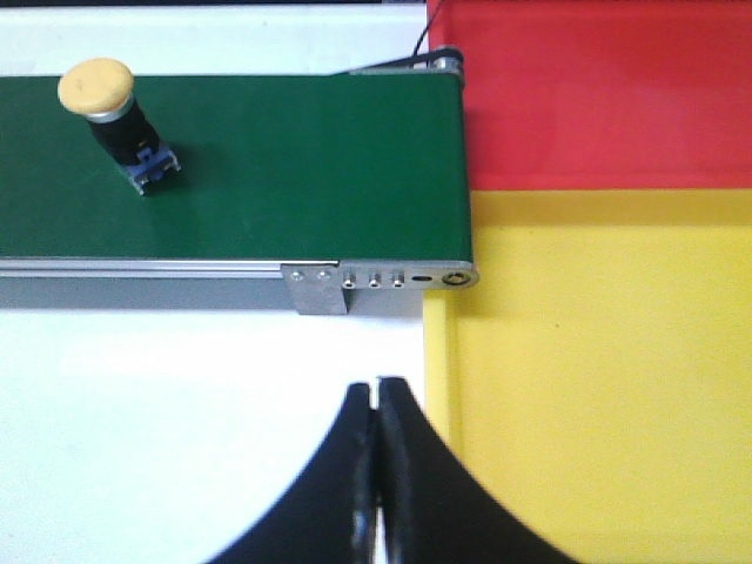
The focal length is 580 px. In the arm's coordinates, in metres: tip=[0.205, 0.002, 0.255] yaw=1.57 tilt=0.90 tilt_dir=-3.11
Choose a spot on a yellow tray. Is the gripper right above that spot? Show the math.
Yellow tray: pixel (599, 389)
Where the gripper would land: (406, 548)
Gap right in the picture ≈ 0.122 m
Gap up in the picture ≈ 0.086 m
Picture right, in the arm's axes = (cos(yaw), sin(yaw)) = (cos(1.57), sin(1.57)) = (0.001, 1.000)
Picture up, in the arm's axes = (-sin(yaw), cos(yaw)) = (-1.000, 0.001)
Move = gap right × picture right + gap up × picture up = 0.122 × (0.001, 1.000) + 0.086 × (-1.000, 0.001) = (-0.086, 0.122) m
New position = tip + move = (0.205, 0.002) + (-0.086, 0.122) = (0.119, 0.124) m
Length of the move = √((-0.086)² + 0.122²) = 0.149 m
Lined up (within 0.02 m)? 0.149 ≥ 0.02, so no
